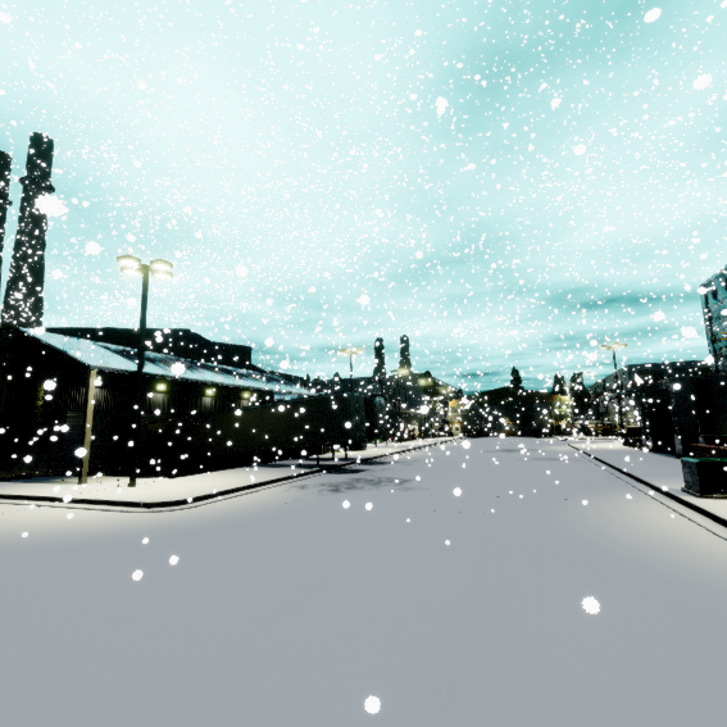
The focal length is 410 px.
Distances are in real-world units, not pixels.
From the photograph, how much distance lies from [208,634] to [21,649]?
218 centimetres

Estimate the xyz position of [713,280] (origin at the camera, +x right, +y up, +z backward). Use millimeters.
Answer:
(31537, 7417, -36610)

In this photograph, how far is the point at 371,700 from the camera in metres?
3.44

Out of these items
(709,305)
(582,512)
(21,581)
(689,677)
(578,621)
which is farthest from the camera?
(709,305)

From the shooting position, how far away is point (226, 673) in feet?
14.5

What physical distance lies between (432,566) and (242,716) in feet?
15.0

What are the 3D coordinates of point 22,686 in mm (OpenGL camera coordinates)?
(-3533, -3357, -4296)

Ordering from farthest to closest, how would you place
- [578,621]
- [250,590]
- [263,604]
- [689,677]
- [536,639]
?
[250,590] → [263,604] → [578,621] → [536,639] → [689,677]

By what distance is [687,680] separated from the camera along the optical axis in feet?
13.5

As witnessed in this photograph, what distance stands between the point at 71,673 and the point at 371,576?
428 centimetres

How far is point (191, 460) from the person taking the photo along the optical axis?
27893 mm

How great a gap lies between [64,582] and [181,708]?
4.92 m

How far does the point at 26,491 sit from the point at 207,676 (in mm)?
17404

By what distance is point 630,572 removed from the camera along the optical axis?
278 inches

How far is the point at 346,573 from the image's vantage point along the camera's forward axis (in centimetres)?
734

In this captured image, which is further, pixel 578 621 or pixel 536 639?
pixel 578 621

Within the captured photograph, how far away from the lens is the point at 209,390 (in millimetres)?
34994

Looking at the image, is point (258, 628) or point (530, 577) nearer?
point (258, 628)

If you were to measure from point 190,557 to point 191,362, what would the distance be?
25.9 meters

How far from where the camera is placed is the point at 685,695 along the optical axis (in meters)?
3.88

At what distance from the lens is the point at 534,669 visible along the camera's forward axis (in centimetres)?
434

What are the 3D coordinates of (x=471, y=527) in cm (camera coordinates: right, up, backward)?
(274, -420, -1042)

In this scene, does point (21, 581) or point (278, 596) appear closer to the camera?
point (278, 596)
